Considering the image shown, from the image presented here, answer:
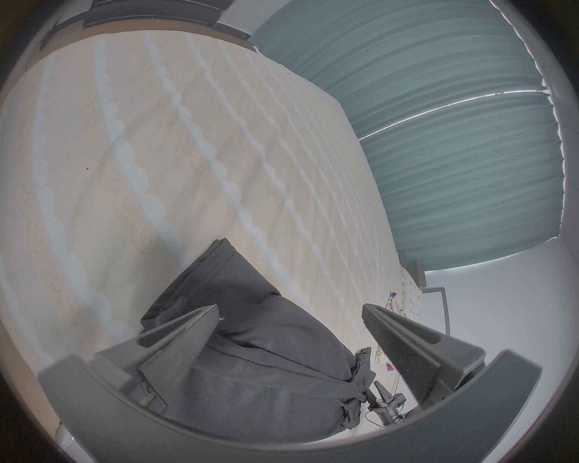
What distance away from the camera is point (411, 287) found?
1170 mm

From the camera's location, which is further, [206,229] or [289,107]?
[289,107]

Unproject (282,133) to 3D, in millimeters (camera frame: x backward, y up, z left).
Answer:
(-261, 182, 14)

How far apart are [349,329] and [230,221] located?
342 millimetres

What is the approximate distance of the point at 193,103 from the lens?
13.7 centimetres

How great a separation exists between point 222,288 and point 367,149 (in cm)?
160.2

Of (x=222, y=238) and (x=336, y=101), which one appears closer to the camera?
(x=222, y=238)

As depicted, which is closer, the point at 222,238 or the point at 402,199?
the point at 222,238

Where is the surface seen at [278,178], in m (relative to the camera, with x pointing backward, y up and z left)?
(-0.225, 0.078, 0.016)

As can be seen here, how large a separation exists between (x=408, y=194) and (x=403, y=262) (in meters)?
0.791

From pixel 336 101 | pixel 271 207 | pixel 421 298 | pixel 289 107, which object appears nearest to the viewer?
pixel 271 207

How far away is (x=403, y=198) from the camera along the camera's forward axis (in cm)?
133.4

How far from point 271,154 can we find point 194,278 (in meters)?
0.201

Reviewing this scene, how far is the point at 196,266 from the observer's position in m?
0.117

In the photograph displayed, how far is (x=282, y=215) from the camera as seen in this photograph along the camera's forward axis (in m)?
0.215

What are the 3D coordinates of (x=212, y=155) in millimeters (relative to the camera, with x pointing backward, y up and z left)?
(-149, 82, 83)

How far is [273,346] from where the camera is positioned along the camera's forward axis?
0.474 feet

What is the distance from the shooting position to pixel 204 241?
0.129 meters

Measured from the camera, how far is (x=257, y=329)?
0.140 metres

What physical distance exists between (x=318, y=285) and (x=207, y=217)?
198 mm

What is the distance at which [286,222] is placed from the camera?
0.221 metres

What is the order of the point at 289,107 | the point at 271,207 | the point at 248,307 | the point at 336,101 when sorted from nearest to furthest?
the point at 248,307 < the point at 271,207 < the point at 289,107 < the point at 336,101

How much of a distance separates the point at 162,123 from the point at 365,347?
63.4cm
